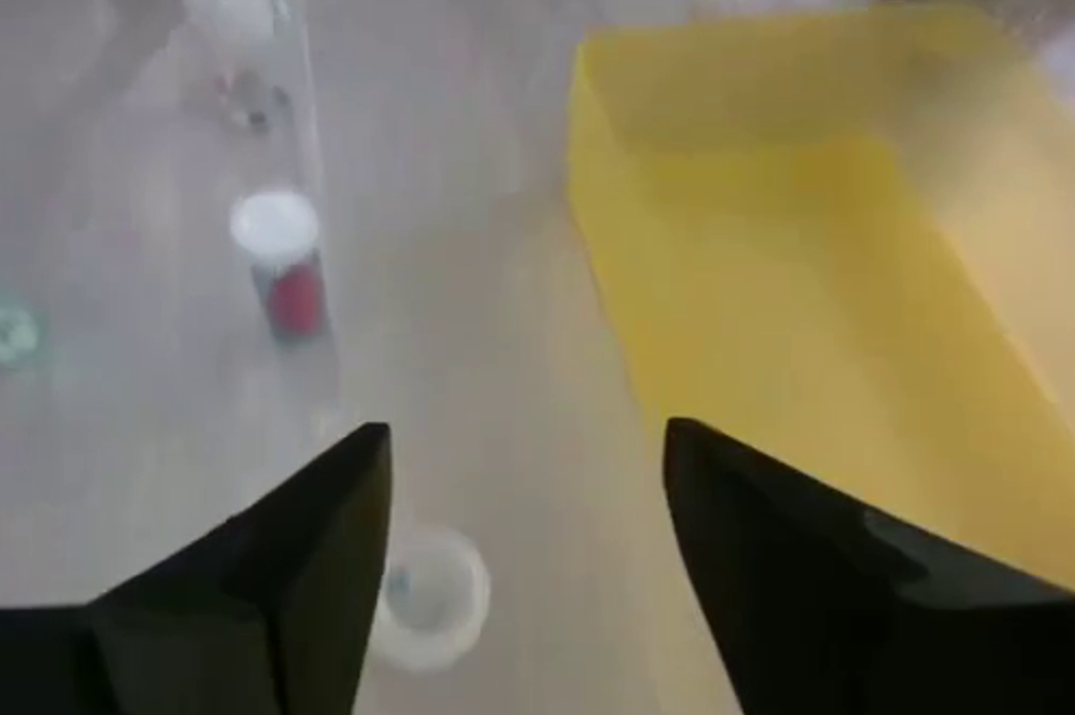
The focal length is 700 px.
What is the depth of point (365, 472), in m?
0.09
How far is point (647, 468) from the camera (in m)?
0.25
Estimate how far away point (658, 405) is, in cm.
26.1
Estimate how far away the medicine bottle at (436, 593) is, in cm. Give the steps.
Actual span ~ 4.5 cm
Edges: (419, 673), (451, 530)
Span in pixels = sqrt((451 - 419)**2 + (673 - 530)**2) = 147 px
Depth = focal length * actual span / span in pixels = 700 * 4.5 / 147 = 21.4 cm
